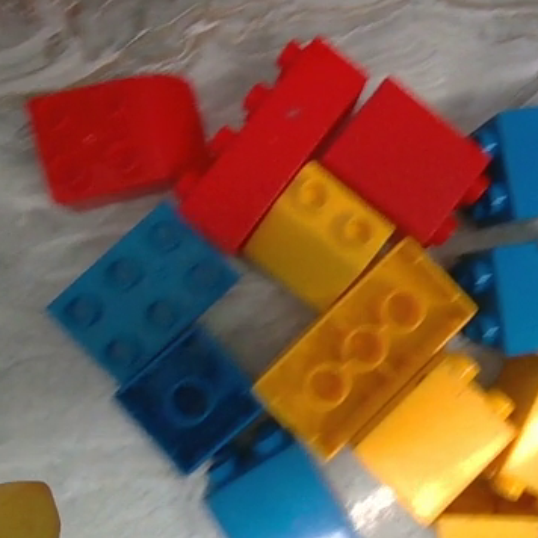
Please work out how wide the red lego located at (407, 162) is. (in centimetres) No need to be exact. Probably around 4 cm.
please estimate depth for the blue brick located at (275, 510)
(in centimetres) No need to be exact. Around 16 cm.
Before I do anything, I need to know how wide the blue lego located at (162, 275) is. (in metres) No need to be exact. Around 0.03 m across.
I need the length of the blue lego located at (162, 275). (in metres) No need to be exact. close to 0.05 m
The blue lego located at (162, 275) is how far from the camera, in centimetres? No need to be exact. Roughly 17 cm from the viewpoint.
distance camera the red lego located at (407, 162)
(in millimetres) The red lego located at (407, 162) sits about 168 mm away.
